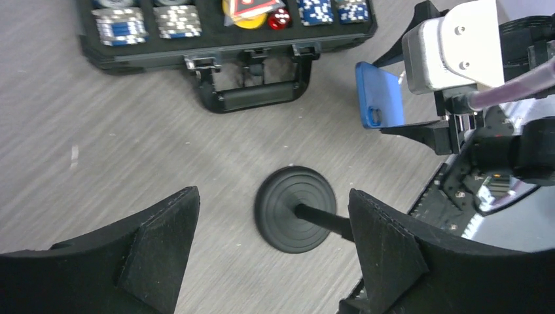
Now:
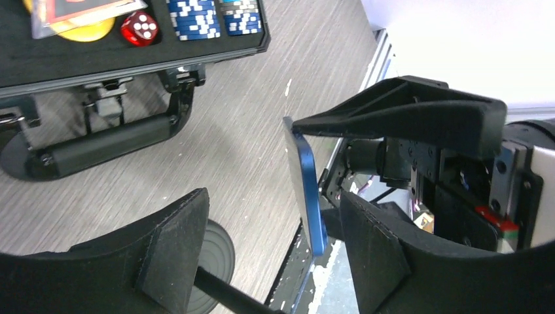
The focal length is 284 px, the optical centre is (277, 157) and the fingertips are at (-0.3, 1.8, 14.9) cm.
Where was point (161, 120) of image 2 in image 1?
[288, 84]
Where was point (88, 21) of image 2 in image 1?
[252, 14]
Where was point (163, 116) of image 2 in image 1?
[289, 82]
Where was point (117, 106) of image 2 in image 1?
[261, 69]
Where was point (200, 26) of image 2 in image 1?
[317, 14]
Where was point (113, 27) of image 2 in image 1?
[264, 20]
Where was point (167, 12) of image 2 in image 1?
[297, 7]
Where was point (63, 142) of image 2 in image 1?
[230, 89]
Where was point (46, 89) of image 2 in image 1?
[226, 49]
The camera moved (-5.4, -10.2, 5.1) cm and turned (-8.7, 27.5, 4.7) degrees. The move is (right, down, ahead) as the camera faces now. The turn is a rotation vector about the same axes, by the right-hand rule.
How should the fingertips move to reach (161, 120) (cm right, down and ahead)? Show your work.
Match in image 1: (288, 84)
Lens distortion: small
With the camera's turn undone = (288, 84) rotated by (8.7, -27.5, -4.7) degrees = (129, 29)
Parallax in y = 29 - 120 = -91 px
Pixels from centre = 29 - 157 = -128 px
Depth = (focal length * move down - pixels from centre * move ahead) / parallax = (284 * (-10.2) - (-128) * 5.1) / (-91) = (-2896.8 - (-652.8)) / (-91) = -2244 / (-91) = 24.7 cm
Right of the camera = (x - centre x) * depth / focal length = (161 - 277) * 24.7 / 284 = -10.1 cm
Down from the camera = (y - centre y) * depth / focal length = (120 - 157) * 24.7 / 284 = -3.2 cm
From the fingertips = (right, down, depth) - fingertips = (-10.1, -3.2, 24.7) - (-0.3, 1.8, 14.9) = (-9.8, -5.0, 9.8) cm
If I closed now, would that point be between the fingertips? no
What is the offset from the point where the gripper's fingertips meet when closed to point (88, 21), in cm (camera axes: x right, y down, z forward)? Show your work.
Match in image 1: (252, 14)
Lens distortion: small
With the camera's turn undone = (252, 14) rotated by (8.7, -27.5, -4.7) degrees = (64, -74)
Parallax in y = -74 - 21 = -95 px
Pixels from centre = -74 - 157 = -231 px
Depth = (focal length * move down - pixels from centre * move ahead) / parallax = (284 * (-10.2) - (-231) * 5.1) / (-95) = (-2896.8 - (-1178.1)) / (-95) = -1718.7 / (-95) = 18.1 cm
Right of the camera ~ -12.2 cm
Down from the camera ~ -8.8 cm
From the fingertips = (right, down, depth) - fingertips = (-12.2, -8.8, 18.1) - (-0.3, 1.8, 14.9) = (-11.9, -10.6, 3.2) cm
If I closed now, would that point be between the fingertips? no
